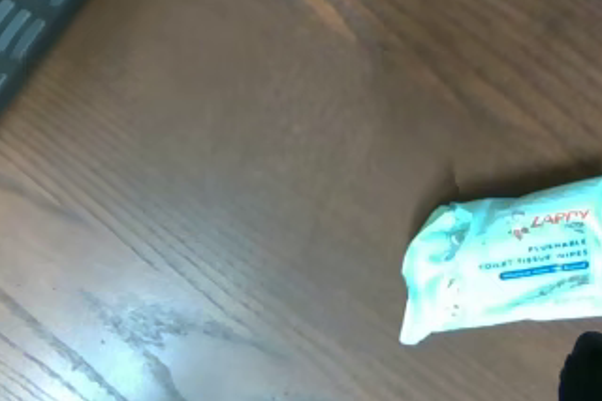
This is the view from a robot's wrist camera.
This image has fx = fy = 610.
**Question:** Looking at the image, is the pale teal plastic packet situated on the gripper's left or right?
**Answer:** Right.

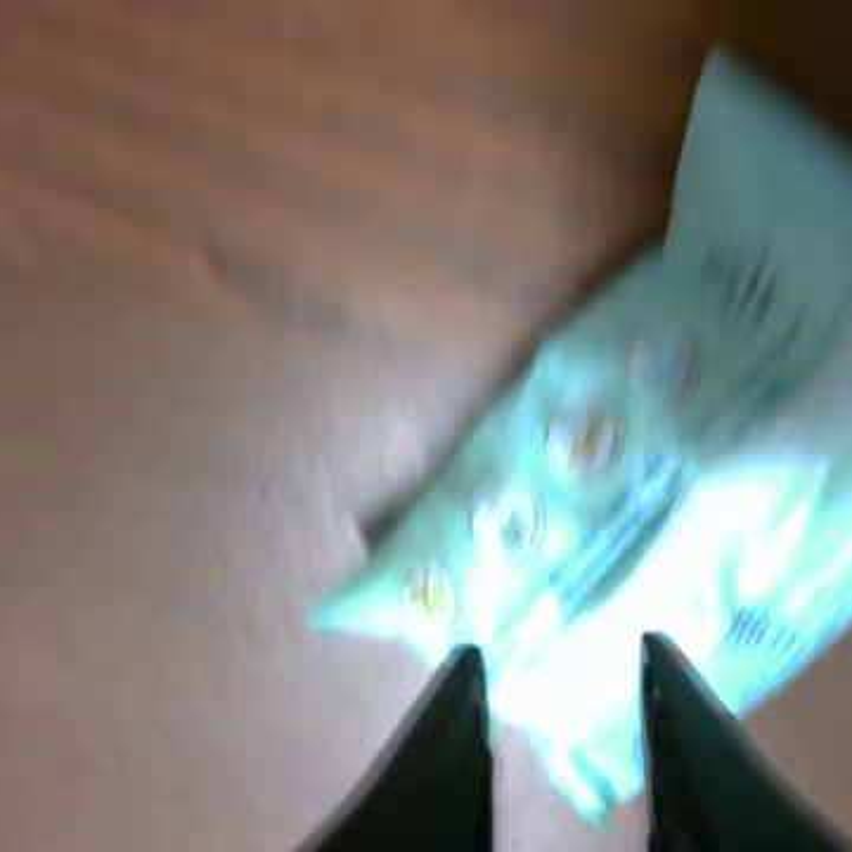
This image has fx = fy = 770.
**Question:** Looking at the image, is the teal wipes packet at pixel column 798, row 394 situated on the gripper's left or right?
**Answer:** Right.

